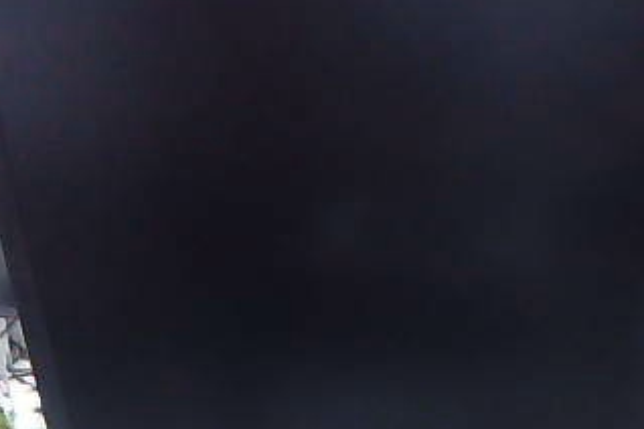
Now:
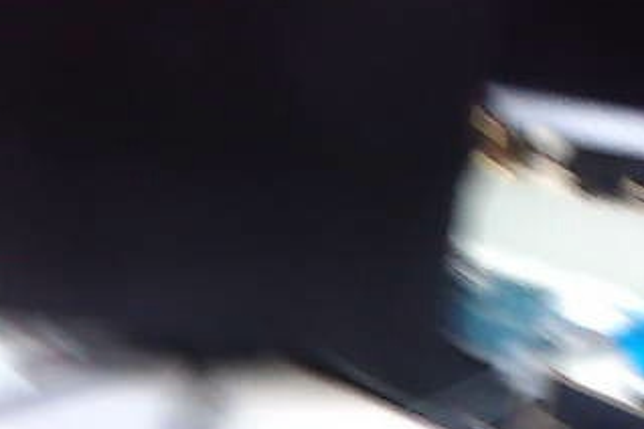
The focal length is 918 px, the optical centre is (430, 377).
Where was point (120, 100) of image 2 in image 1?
[239, 325]
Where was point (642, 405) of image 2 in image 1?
out of view
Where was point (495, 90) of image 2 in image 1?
out of view
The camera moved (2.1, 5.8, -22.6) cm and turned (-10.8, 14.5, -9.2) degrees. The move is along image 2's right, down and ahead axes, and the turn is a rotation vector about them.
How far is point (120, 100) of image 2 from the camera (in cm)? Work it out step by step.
Same point in image 1: (239, 325)
Lens distortion: small
Without the rotation = (239, 325) rotated by (10.8, -14.5, 9.2) degrees = (-6, 79)
Disparity in x = -6 - 120 = -126 px
Pixels from centre = -6 - 430 = -436 px
Depth = (focal length × move right - pixels from centre × move ahead) / disparity = (918 × 2.1 - (-436) × (-22.6)) / (-126) = (1927.8 - 9853.6) / (-126) = -7925.8 / (-126) = 62.9 cm
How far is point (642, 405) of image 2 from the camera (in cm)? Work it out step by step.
Same point in image 1: out of view, so can't triangulate
Depth by eye ≈ 52.4 cm
